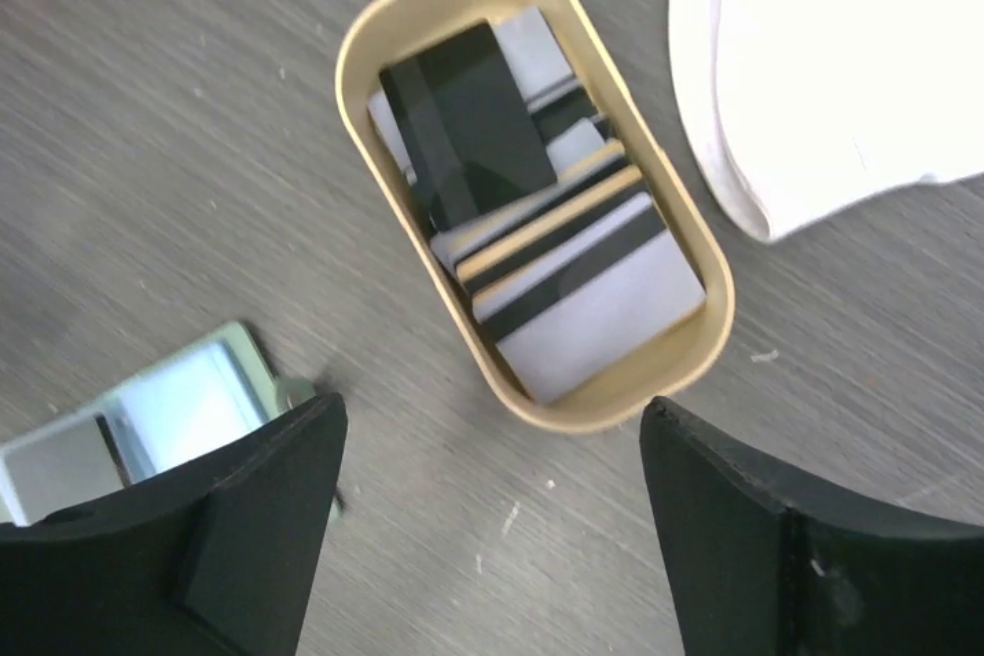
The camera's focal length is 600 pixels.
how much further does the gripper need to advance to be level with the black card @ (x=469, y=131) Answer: 5.7 inches
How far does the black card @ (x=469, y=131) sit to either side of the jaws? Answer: 0.4 inches left
